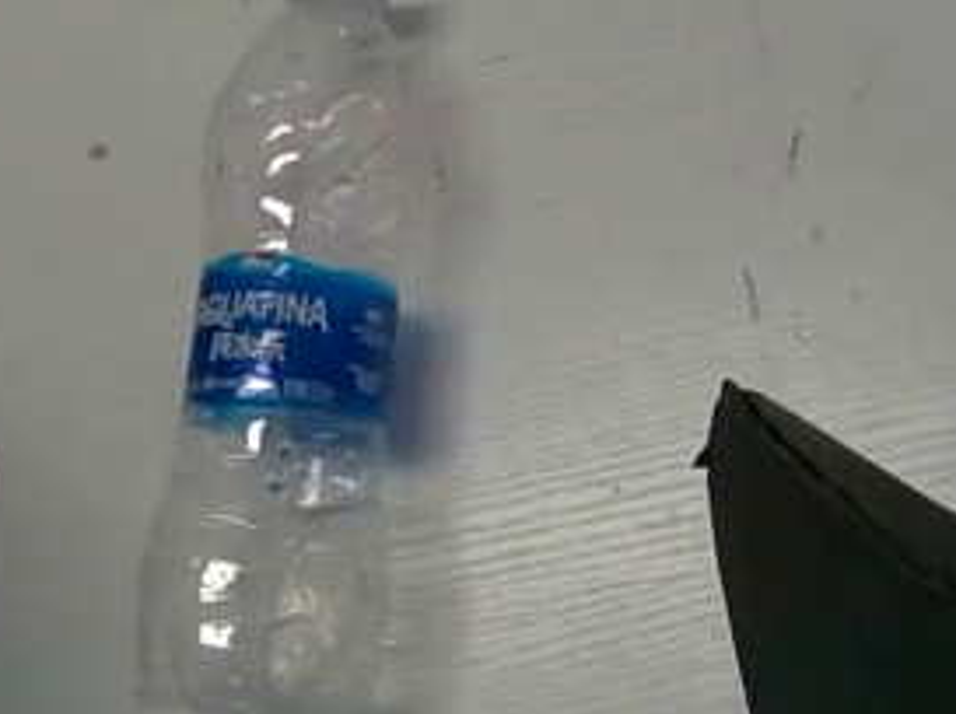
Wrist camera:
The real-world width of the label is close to 2.1 inches.
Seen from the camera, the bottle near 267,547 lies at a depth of 15.0 inches.
